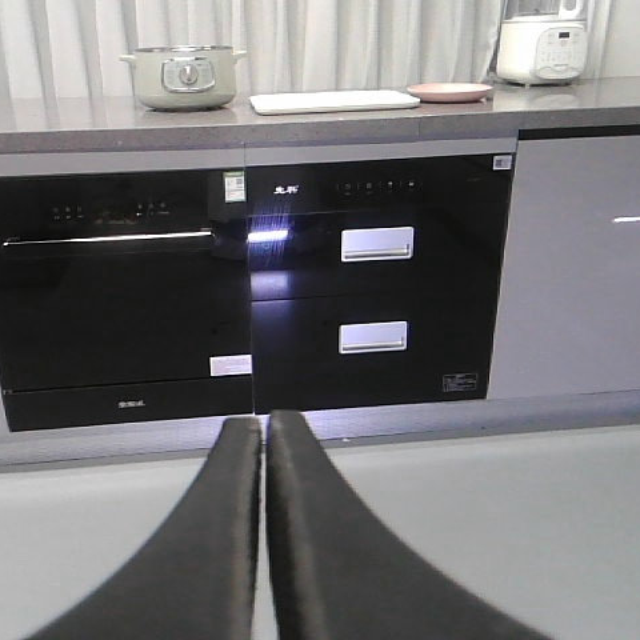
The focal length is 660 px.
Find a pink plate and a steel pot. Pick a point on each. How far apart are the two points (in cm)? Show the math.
Pink plate: at (435, 92), depth ≈ 155.2 cm
Steel pot: at (171, 76), depth ≈ 149.4 cm
Difference in the image plane ≈ 61.2 cm
Depth difference = 155.2 − 149.4 = 5.8 cm
Straight-line distance = √(difference in the image plane² + depth difference²) = √(61.2² + 5.8²) = 61.5 cm
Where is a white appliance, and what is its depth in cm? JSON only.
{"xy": [544, 32], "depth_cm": 174.9}
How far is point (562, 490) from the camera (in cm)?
155.4
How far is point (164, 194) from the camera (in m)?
1.410
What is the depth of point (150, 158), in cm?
137.7
